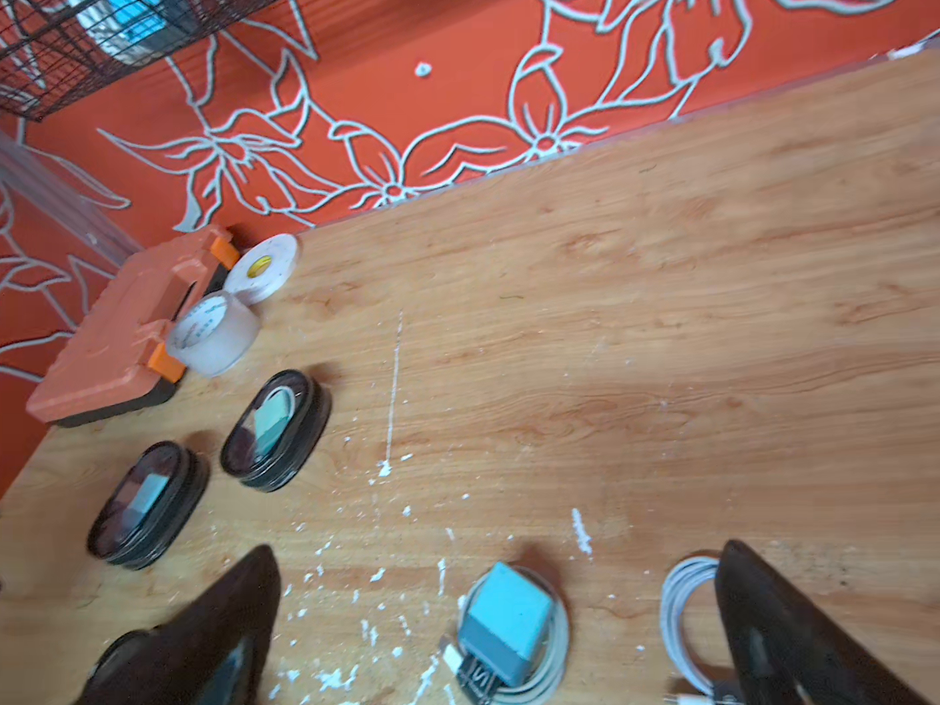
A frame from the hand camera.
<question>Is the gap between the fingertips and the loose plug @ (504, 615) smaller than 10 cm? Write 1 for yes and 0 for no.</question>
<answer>0</answer>
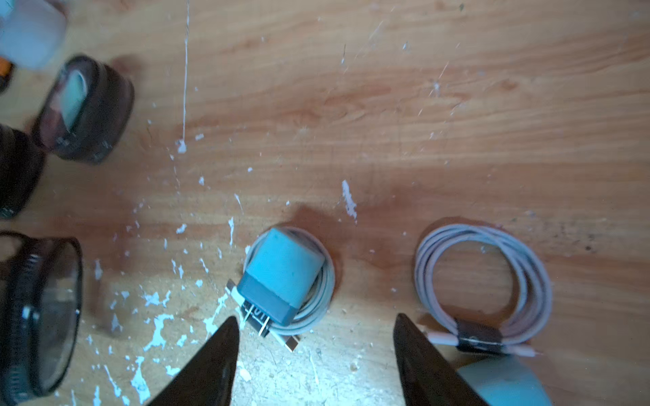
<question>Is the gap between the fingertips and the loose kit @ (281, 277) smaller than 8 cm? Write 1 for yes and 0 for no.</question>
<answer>1</answer>
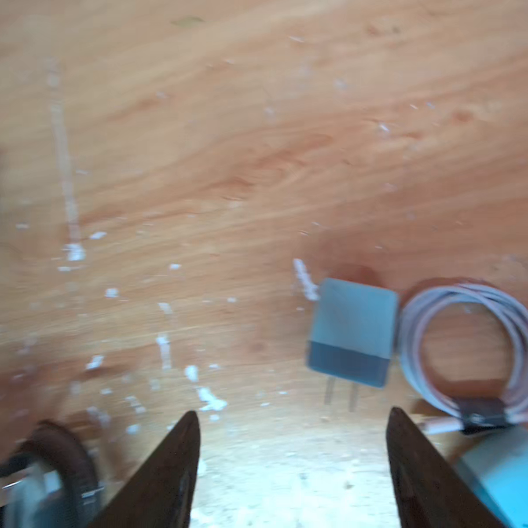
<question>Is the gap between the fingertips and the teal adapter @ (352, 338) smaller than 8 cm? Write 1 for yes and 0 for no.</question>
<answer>1</answer>
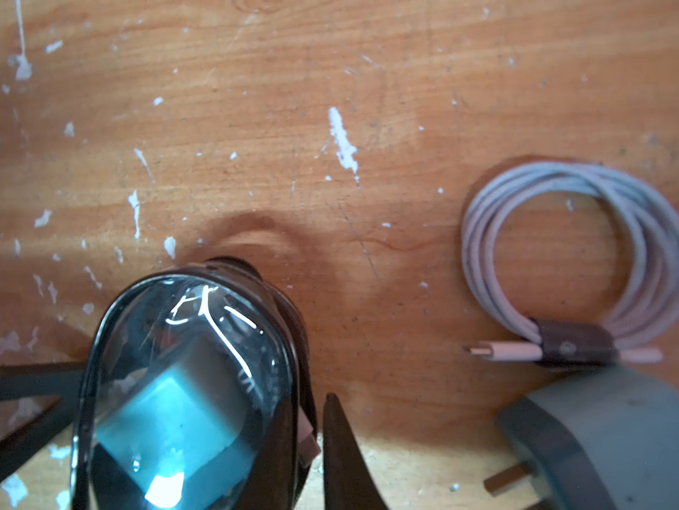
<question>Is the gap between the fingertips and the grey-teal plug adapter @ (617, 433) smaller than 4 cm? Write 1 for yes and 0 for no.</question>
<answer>0</answer>
